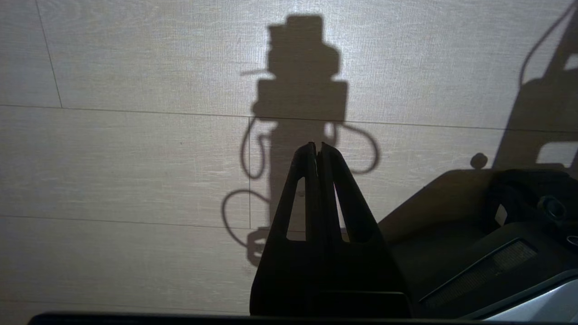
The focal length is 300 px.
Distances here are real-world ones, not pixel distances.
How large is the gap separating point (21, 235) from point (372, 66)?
68.6cm

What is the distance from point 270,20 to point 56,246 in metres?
0.56

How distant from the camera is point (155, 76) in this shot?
0.43 meters

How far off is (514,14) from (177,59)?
18.24 inches

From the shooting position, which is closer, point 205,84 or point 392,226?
point 205,84

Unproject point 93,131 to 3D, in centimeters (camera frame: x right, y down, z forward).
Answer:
(-30.9, -4.8, 46.5)

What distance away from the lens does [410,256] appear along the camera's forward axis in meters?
0.43

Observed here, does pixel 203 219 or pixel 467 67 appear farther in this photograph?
pixel 203 219

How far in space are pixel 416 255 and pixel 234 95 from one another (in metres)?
0.36

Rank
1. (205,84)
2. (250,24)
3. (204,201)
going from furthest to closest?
1. (204,201)
2. (205,84)
3. (250,24)

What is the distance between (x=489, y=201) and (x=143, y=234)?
581mm

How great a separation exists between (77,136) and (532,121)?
70.6 cm

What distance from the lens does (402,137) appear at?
1.488ft

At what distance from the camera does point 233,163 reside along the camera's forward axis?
474 mm

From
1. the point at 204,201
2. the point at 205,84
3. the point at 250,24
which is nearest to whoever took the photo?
the point at 250,24

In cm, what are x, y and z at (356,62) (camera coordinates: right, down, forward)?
(9.6, -14.2, 41.8)

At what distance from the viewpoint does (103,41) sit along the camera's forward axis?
0.42m

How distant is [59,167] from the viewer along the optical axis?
0.49 meters

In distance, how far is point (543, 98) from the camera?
16.83 inches

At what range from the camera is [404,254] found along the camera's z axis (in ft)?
1.48

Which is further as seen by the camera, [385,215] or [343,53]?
[385,215]

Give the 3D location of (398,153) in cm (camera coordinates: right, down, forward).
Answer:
(17.2, -1.5, 46.3)

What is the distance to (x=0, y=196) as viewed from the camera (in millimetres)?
517
